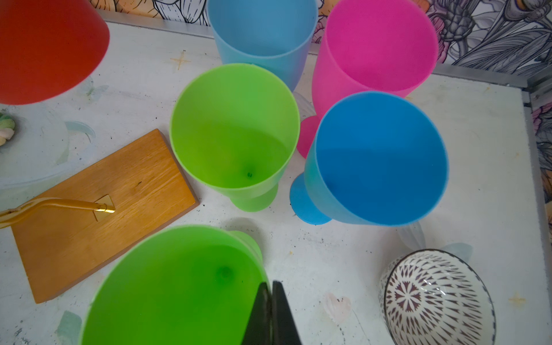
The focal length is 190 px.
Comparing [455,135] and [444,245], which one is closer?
[444,245]

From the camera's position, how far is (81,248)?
0.796 ft

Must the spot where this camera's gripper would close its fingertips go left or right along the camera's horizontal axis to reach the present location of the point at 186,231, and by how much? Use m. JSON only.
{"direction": "left", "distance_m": 0.041}

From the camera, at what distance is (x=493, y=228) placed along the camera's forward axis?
10.90 inches

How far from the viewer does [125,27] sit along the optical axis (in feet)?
1.114

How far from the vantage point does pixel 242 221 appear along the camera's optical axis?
27.2 centimetres

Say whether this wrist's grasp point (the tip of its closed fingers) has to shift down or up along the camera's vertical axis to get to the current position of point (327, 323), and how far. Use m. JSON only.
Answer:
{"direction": "down", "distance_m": 0.118}

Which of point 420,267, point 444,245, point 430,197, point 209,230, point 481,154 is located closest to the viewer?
point 209,230

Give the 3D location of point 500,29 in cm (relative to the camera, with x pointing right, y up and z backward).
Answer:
(34.8, 21.9, -29.5)

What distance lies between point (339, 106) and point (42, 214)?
0.373m

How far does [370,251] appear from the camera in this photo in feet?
0.874

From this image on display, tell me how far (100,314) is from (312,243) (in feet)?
0.751

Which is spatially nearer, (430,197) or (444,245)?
(430,197)

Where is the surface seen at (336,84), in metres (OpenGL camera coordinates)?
(0.049, 0.068, -0.143)

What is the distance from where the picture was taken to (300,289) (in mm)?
255

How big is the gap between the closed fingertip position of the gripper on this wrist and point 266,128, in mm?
125

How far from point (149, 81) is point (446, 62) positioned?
527 mm

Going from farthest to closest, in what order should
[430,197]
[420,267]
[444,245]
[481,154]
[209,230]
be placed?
1. [481,154]
2. [444,245]
3. [420,267]
4. [430,197]
5. [209,230]

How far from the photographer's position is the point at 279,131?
0.160 metres

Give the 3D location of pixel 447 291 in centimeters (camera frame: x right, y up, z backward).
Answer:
(21.3, -12.2, -23.1)

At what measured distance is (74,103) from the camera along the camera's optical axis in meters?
0.307

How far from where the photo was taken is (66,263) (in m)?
0.239

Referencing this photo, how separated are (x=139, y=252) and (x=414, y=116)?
0.585 ft

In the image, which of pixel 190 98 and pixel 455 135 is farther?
pixel 455 135

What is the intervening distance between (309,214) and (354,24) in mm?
201

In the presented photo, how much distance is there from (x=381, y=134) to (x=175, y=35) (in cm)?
37.5

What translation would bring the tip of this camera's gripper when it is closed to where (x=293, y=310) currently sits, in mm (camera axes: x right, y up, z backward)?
(31, -104, -156)
